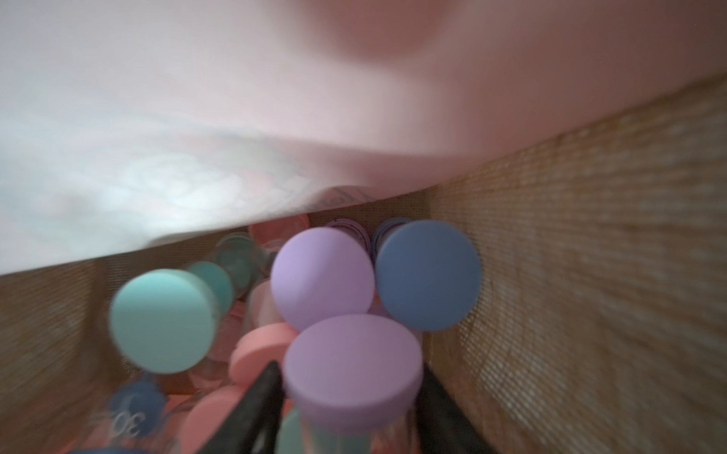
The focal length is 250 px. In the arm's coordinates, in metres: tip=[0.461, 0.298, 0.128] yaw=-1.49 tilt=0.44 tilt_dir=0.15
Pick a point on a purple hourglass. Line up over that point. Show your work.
Purple hourglass: at (352, 361)
Spot straight below the gripper: (353, 372)
Offset right in the image ≈ 0.000 m
Offset up in the image ≈ 0.012 m
Image right, in the arm's axes = (cos(yaw), sin(yaw)) = (cos(-1.49), sin(-1.49)) = (0.081, -0.997)
Image up, in the arm's axes = (-sin(yaw), cos(yaw)) = (0.997, 0.081)
Move = offset right × image right + offset up × image up = 0.000 × (0.081, -0.997) + 0.012 × (0.997, 0.081) = (0.012, 0.001) m
Target = tip + move = (0.461, 0.298) + (0.012, 0.001) = (0.473, 0.299) m
Distance to move = √(0.012² + 0.001²) = 0.012 m
Already lined up (within 0.02 m)? 0.012 < 0.02, so yes
